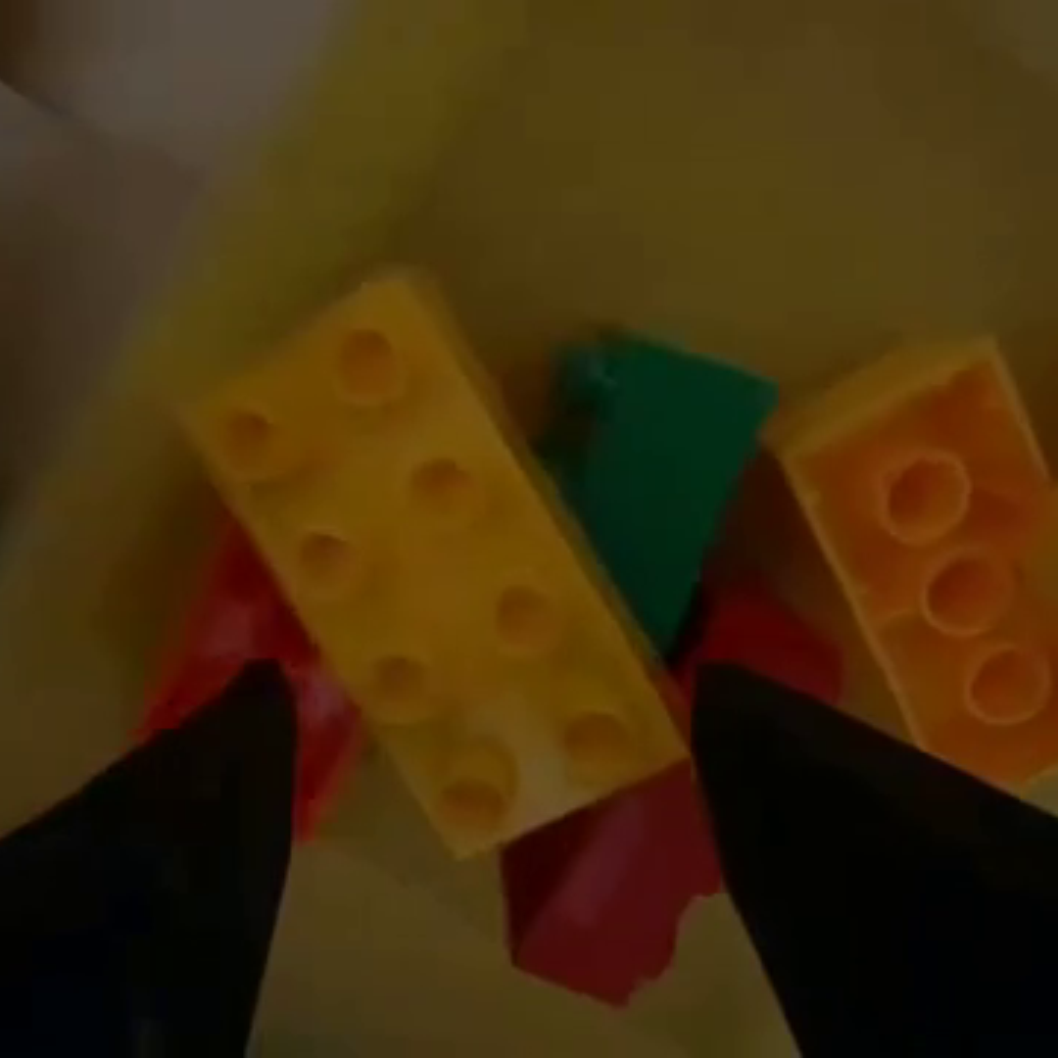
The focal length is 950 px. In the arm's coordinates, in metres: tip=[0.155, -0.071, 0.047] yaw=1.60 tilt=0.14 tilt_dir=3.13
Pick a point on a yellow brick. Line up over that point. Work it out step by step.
Yellow brick: pixel (365, 456)
Going straight down, the gripper lands at: (502, 701)
Gap right in the image ≈ -0.015 m
Gap up in the image ≈ 0.028 m
Image right, in the arm's axes = (cos(yaw), sin(yaw)) = (cos(1.60), sin(1.60)) = (-0.029, 1.000)
Image up, in the arm's axes = (-sin(yaw), cos(yaw)) = (-1.000, -0.029)
Move = gap right × image right + gap up × image up = -0.015 × (-0.029, 1.000) + 0.028 × (-1.000, -0.029) = (-0.028, -0.016) m
Goal = tip + move = (0.155, -0.071) + (-0.028, -0.016) = (0.127, -0.087) m
Distance to move = √((-0.028)² + (-0.016)²) = 0.032 m
Already lined up (within 0.02 m)? 0.032 ≥ 0.02, so no
